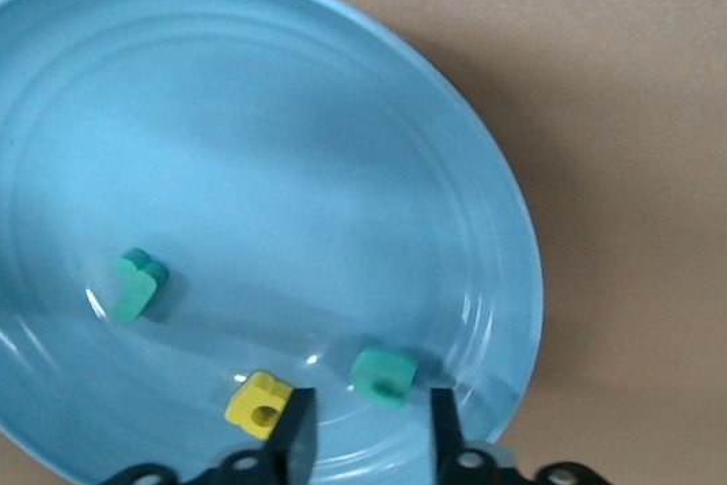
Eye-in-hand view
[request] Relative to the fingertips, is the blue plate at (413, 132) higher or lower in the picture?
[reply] Higher
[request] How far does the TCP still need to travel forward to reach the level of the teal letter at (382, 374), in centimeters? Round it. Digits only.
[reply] 2
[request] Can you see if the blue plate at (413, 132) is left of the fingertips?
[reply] No
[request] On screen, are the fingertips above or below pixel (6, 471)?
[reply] Above
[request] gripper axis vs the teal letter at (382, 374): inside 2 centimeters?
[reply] Yes
